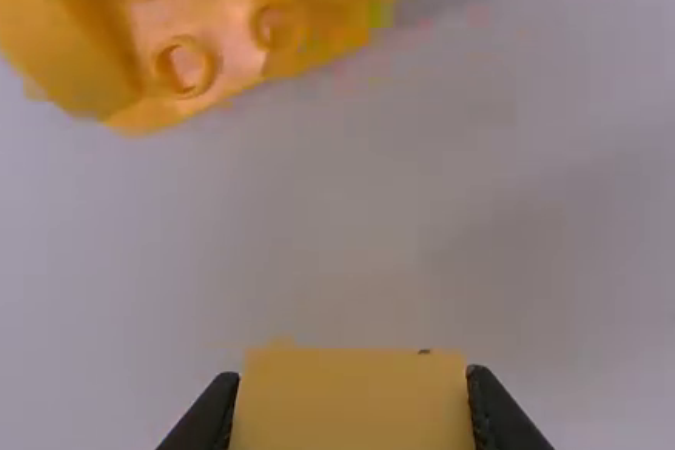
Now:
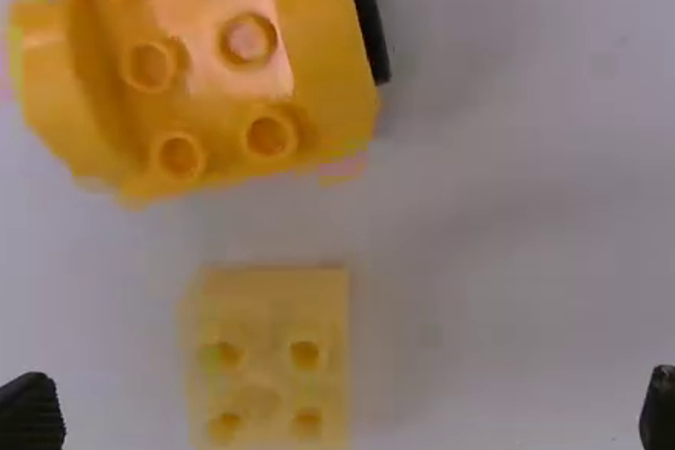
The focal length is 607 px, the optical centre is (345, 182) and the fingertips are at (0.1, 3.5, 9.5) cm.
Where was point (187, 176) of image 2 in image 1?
[193, 93]
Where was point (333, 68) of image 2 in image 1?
out of view
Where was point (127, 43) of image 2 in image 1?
out of view
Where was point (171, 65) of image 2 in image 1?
out of view
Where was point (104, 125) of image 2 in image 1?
[84, 38]
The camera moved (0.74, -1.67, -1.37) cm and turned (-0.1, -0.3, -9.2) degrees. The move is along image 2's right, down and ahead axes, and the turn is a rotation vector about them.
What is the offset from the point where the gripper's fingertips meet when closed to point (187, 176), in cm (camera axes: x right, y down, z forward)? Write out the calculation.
In image 1: (193, 93)
Lens distortion: small
With the camera's turn undone = (193, 93) rotated by (0.1, 0.3, 9.2) degrees = (213, 69)
Parallax in y = 69 - 176 = -107 px
Pixels from centre = 69 - 182 = -113 px
Depth = (focal length * move down - pixels from centre * move ahead) / parallax = (607 * (-1.67) - (-113) * (-1.37)) / (-107) = (-1013.69 - 154.81) / (-107) = -1168.5 / (-107) = 10.9 cm
Right of the camera = (x - centre x) * depth / focal length = (187 - 345) * 10.9 / 607 = -2.8 cm
Down from the camera = (y - centre y) * depth / focal length = (176 - 182) * 10.9 / 607 = -0.1 cm
From the fingertips = (right, down, depth) - fingertips = (-2.8, -0.1, 10.9) - (0.1, 3.5, 9.5) = (-2.9, -3.6, 1.4) cm
Is that point where the fingertips would close? no
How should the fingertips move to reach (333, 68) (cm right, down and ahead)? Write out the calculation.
In image 1: out of view, so can't triangulate
Estimated depth: about 9.5 cm
Right of the camera = (x - centre x) * depth / focal length = (333 - 345) * 9.5 / 607 = -0.2 cm
Down from the camera = (y - centre y) * depth / focal length = (68 - 182) * 9.5 / 607 = -1.8 cm
From the fingertips = (right, down, depth) - fingertips = (-0.2, -1.8, 9.5) - (0.1, 3.5, 9.5) = (-0.3, -5.3, 0.0) cm
Is that point where the fingertips would close? no
